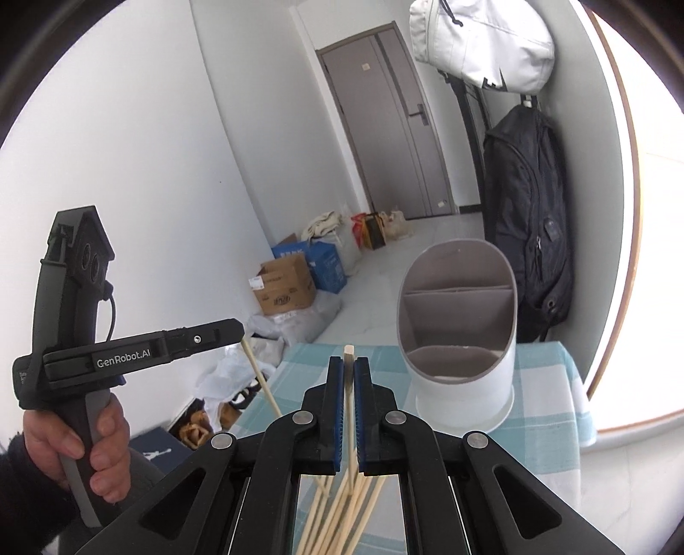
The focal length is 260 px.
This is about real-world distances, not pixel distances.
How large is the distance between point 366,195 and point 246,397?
220.9cm

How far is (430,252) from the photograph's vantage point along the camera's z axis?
250mm

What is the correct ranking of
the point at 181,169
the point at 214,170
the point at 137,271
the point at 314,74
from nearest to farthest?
the point at 137,271, the point at 181,169, the point at 214,170, the point at 314,74

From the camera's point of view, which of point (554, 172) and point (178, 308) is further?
point (178, 308)

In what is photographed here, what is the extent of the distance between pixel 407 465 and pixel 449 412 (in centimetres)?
17.9

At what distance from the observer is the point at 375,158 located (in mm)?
2266

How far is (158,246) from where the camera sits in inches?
33.71

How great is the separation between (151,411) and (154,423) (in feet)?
0.186

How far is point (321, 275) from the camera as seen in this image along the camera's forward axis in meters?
1.408

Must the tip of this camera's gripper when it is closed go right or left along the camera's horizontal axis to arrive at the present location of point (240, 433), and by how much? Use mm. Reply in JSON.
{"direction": "left", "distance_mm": 157}

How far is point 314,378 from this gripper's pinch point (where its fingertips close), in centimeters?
28.1

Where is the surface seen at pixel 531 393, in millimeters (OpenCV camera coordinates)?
(211, 112, 238)

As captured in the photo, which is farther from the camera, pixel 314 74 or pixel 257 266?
pixel 314 74

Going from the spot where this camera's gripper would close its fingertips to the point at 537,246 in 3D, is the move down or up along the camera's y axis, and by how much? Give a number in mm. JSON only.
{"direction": "up", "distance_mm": 120}

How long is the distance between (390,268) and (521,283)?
125.8cm

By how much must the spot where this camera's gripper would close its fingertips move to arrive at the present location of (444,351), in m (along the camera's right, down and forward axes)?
(0.081, 0.010, 0.085)

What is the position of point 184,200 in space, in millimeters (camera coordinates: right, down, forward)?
(-736, -432, 951)

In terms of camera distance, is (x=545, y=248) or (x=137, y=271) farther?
(x=137, y=271)

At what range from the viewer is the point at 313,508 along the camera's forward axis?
205 millimetres

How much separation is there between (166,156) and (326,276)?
3.459 ft

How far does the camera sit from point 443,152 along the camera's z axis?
6.498 ft

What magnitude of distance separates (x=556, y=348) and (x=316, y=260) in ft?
4.023

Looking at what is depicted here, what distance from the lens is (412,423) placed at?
0.243ft

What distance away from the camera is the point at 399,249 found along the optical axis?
6.147 ft

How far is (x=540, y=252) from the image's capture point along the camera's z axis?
1.129 feet

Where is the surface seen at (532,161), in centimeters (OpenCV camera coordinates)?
(27.5, -20.5, 28.7)

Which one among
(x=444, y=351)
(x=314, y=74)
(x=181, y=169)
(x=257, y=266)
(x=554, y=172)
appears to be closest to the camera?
(x=444, y=351)
